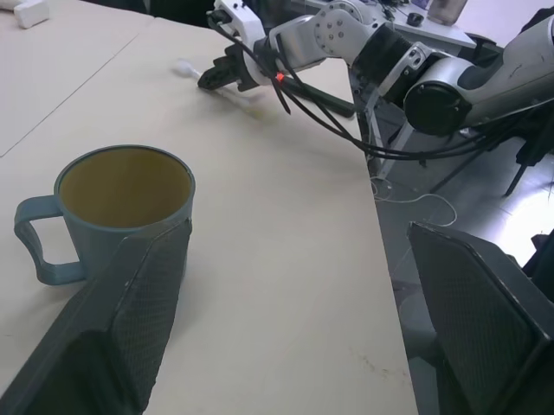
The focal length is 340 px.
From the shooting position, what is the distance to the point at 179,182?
9.12 inches

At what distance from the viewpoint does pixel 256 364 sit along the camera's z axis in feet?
0.76

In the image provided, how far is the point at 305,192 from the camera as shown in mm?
367

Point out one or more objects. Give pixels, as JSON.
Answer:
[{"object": "mug", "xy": [122, 208]}]

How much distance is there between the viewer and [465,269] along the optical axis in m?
0.07

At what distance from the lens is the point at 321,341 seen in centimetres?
25.2

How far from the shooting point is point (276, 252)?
0.30 metres

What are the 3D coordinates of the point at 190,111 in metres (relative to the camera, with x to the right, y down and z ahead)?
(-0.112, -0.126, 0.441)

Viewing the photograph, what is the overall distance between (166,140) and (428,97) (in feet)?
0.96

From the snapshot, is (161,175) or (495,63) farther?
(495,63)

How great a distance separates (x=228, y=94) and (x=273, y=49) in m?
0.10

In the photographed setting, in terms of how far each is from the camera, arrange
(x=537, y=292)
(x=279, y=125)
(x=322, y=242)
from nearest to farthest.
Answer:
(x=537, y=292), (x=322, y=242), (x=279, y=125)

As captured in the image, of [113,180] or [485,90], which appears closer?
[113,180]

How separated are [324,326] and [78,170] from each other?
0.20m

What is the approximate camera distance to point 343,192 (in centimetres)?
37.9

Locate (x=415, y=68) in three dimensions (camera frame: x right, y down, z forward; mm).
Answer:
(152, -154, 370)

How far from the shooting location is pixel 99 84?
1.470ft

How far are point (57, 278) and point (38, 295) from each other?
0.02 meters
